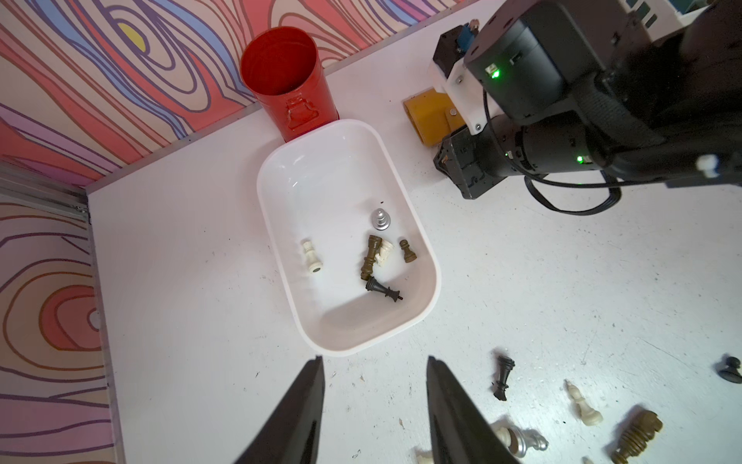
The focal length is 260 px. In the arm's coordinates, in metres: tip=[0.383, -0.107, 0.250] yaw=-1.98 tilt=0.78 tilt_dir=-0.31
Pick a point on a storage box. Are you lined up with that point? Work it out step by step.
Storage box: pixel (348, 333)
Going straight down, the gripper lands at: (389, 336)
Gap right in the picture ≈ -0.052 m
Gap up in the picture ≈ -0.002 m
Picture right, in the arm's axes = (cos(yaw), sin(yaw)) = (cos(-1.98), sin(-1.98)) = (-0.398, -0.917)
Picture up, in the arm's axes = (-sin(yaw), cos(yaw)) = (0.917, -0.398)
Move = gap right × picture right + gap up × picture up = -0.052 × (-0.398, -0.917) + (-0.002) × (0.917, -0.398) = (0.019, 0.048) m
Goal = tip + move = (0.383, -0.107) + (0.019, 0.048) = (0.402, -0.059) m
Distance to move = √(0.019² + 0.048²) = 0.052 m
Lined up (within 0.02 m)? 0.052 ≥ 0.02, so no
